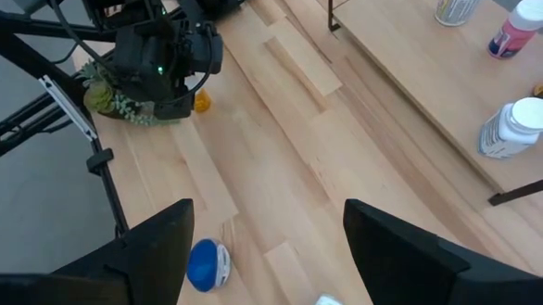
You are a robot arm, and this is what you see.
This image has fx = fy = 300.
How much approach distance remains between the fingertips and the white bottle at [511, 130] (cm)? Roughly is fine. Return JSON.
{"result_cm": 24}
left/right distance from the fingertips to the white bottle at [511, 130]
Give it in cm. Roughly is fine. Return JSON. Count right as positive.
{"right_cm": 30}
